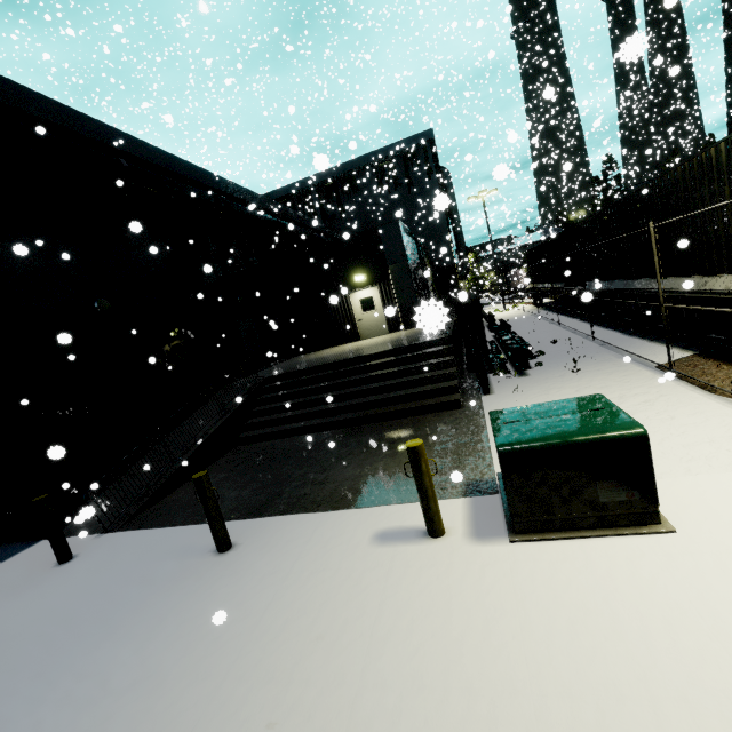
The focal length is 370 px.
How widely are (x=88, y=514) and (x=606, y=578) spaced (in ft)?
18.7

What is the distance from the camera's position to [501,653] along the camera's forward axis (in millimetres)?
2762

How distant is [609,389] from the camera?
7879mm

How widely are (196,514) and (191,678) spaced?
12.8 ft

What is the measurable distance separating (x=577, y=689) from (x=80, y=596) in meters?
5.96

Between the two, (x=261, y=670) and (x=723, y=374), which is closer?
(x=261, y=670)

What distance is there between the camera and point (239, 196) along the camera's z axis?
60.8 ft

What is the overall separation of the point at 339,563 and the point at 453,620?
1.55 meters

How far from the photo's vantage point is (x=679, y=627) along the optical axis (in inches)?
104

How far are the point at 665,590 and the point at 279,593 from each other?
3593mm

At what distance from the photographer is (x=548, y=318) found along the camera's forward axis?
19672 mm

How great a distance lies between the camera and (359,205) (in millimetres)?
33062

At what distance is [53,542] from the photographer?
6020 millimetres

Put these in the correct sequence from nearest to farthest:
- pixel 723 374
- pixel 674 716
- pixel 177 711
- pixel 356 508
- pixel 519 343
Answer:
pixel 674 716 → pixel 177 711 → pixel 356 508 → pixel 723 374 → pixel 519 343

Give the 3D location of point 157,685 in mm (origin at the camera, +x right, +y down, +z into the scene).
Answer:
(-1868, 2861, 3275)

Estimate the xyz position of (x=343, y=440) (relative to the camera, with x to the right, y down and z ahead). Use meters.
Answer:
(-0.53, 1.79, 8.73)

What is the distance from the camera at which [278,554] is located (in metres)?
4.76

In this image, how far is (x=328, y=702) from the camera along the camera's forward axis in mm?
2725

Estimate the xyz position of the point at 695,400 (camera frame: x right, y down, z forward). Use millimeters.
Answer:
(5709, 604, 6332)

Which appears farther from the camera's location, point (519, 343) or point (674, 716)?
point (519, 343)

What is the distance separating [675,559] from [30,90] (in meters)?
16.0

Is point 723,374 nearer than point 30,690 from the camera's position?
No

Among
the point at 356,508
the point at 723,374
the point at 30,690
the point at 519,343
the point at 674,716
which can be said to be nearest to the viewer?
the point at 674,716
